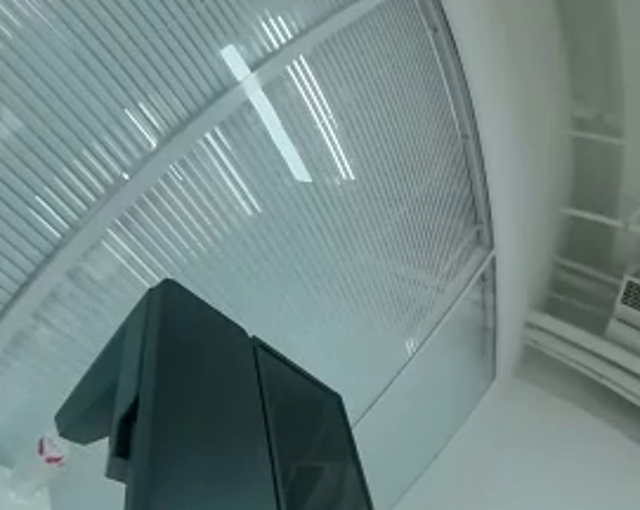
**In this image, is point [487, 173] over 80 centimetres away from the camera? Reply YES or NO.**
YES

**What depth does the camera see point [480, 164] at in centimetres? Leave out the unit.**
139.9

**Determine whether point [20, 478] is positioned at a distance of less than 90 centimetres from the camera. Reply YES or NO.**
YES

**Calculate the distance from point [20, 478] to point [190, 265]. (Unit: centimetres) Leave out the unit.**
51.8

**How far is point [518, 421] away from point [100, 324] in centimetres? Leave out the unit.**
243.3

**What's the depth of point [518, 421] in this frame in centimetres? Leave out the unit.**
208.4

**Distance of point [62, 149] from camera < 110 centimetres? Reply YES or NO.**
YES

